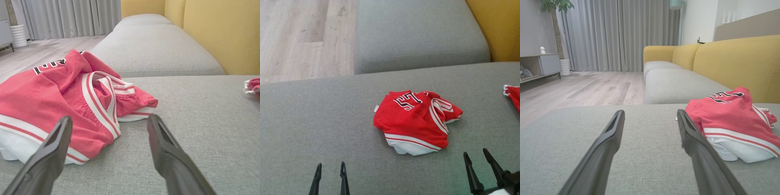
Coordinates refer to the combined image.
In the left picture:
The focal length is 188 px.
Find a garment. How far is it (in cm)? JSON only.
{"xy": [61, 102], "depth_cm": 22.4}
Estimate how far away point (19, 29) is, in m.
3.15
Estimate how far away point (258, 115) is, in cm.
27.4
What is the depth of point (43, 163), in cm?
7.7
